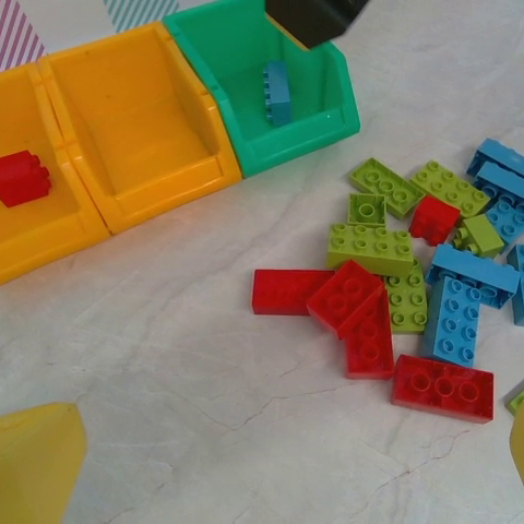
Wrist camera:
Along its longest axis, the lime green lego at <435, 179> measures 6.2 cm.
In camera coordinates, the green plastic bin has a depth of 44.7 cm.
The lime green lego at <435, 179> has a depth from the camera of 37.8 cm.
